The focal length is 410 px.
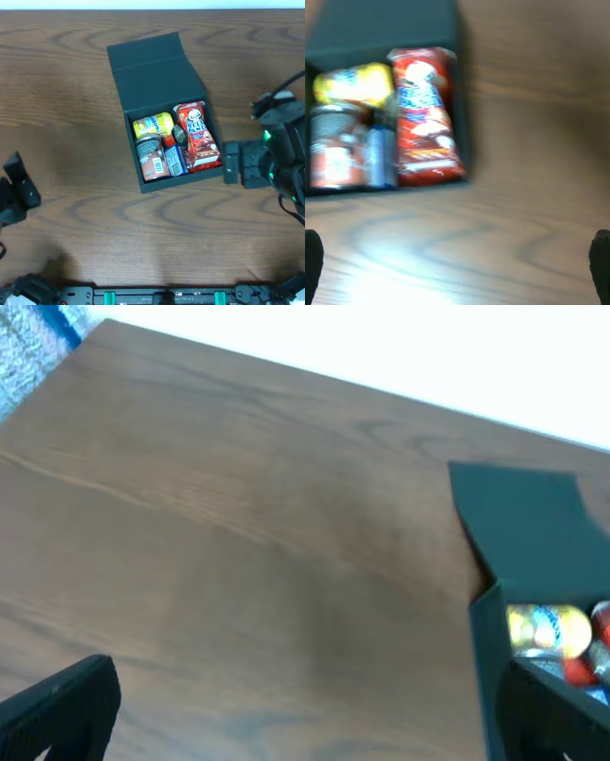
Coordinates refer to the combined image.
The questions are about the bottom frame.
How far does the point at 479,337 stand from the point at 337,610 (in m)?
0.448

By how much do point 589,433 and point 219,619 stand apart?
649 mm

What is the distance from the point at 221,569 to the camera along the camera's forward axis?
51.8cm

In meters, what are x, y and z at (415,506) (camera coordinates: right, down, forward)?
(0.156, -0.037, 0.588)

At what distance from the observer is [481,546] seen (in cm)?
49.6

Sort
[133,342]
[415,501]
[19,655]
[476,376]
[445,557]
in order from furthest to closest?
[133,342]
[476,376]
[415,501]
[445,557]
[19,655]

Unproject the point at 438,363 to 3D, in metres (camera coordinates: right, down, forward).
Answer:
(0.209, -0.267, 0.648)

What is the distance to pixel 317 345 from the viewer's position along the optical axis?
0.688 metres

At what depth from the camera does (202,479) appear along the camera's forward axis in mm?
588

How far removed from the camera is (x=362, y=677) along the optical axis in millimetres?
462

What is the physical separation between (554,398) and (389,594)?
16.53 inches

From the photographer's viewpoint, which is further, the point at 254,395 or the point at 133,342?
the point at 133,342

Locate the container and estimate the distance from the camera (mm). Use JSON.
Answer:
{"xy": [530, 533], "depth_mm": 537}

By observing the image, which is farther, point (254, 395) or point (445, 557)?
point (254, 395)

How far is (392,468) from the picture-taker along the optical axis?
0.621 metres

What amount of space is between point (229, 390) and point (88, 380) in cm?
23.3

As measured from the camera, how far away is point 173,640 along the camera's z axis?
0.470 metres

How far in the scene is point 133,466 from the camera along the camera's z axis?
0.590m
